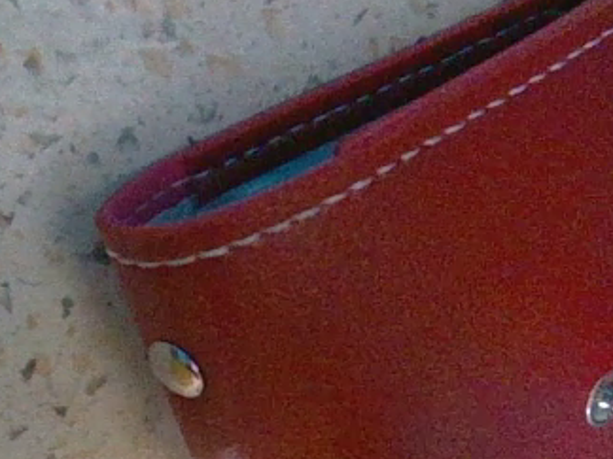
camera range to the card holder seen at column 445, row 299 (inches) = 3.2
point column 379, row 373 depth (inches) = 3.1
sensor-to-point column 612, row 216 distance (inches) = 3.8
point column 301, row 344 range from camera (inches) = 2.9
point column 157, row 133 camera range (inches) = 3.1
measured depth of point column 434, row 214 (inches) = 3.1
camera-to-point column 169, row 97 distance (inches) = 3.1
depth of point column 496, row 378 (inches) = 3.6
